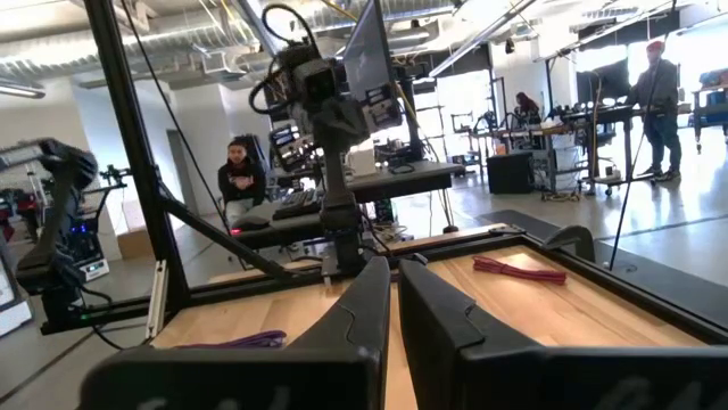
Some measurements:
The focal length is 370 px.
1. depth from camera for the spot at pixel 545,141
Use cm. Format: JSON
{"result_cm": 455.4}
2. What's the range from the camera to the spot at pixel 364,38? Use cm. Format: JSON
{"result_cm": 114.8}
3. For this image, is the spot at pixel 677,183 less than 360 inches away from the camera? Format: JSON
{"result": true}
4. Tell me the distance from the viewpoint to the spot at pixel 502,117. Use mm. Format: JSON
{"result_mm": 5466}
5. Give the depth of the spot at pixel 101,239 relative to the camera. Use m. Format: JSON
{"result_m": 4.710}
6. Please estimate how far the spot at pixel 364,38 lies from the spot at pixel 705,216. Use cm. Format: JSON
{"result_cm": 375.9}
